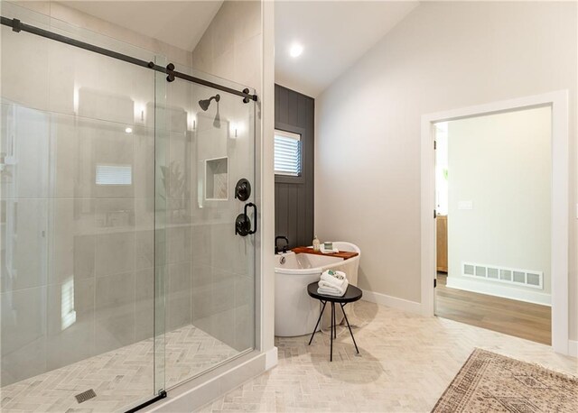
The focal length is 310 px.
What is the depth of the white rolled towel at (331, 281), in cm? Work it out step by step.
Edge pixels: (319, 279), (347, 283)
Actual span ≈ 22.0 cm
Apparent span = sqrt((347 - 319)^2 + (283 - 279)^2) = 28 px
Distance from the camera = focal length * actual span / apparent span = 310 * 22.0 / 28 = 243.6 cm
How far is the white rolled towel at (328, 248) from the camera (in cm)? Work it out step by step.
Edge pixels: (319, 249), (337, 248)
Actual span ≈ 21.7 cm
Apparent span = sqrt((337 - 319)^2 + (249 - 248)^2) = 18 px
Distance from the camera = focal length * actual span / apparent span = 310 * 21.7 / 18 = 373.7 cm
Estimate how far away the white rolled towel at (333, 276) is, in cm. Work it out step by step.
Edge pixels: (320, 276), (346, 277)
Actual span ≈ 21.0 cm
Apparent span = sqrt((346 - 320)^2 + (277 - 276)^2) = 26 px
Distance from the camera = focal length * actual span / apparent span = 310 * 21.0 / 26 = 250.4 cm
